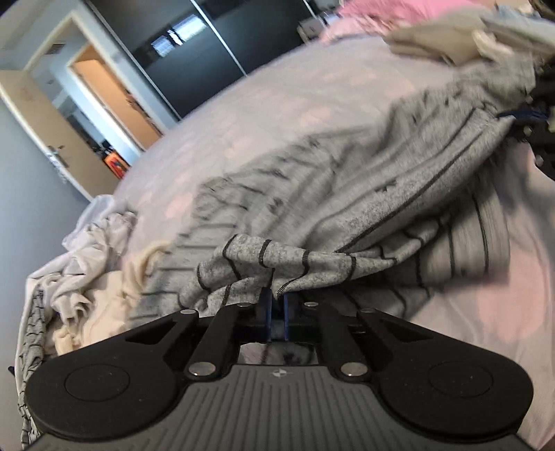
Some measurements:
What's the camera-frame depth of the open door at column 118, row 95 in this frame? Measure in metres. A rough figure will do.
2.42 m.
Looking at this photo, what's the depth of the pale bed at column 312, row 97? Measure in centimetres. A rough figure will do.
59 cm.
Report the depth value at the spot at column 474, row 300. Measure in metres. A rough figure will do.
0.15 m.
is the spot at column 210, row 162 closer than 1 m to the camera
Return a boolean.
True
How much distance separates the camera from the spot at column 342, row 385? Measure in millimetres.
60 mm.
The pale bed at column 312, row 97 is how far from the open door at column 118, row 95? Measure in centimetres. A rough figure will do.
309 cm.
